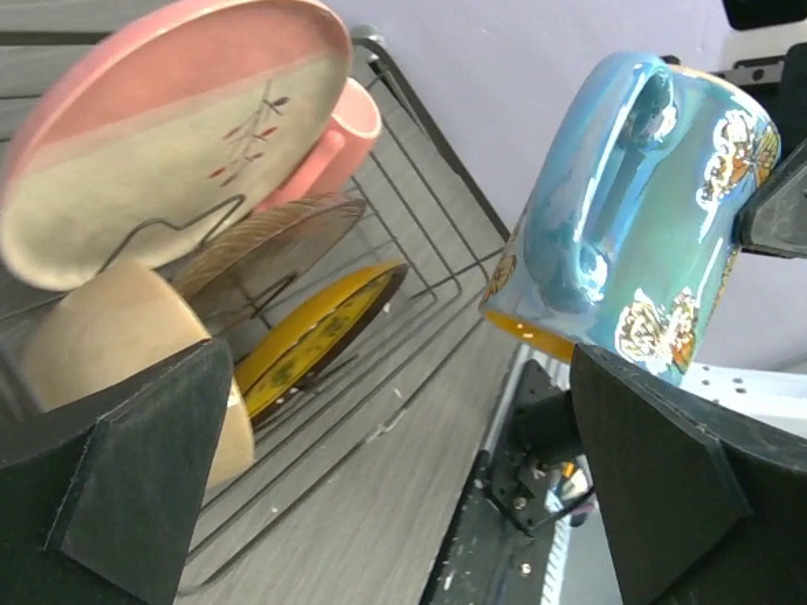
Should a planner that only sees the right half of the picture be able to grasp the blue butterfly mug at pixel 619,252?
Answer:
Yes.
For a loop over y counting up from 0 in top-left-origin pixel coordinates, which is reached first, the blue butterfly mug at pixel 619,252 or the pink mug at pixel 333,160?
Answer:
The pink mug.
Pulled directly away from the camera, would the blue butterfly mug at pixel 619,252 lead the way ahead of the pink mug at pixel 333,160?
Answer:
No.
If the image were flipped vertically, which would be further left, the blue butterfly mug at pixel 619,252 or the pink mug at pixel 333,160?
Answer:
The pink mug.
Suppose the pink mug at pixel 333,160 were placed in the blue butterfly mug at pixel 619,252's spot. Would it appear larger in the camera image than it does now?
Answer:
Yes.
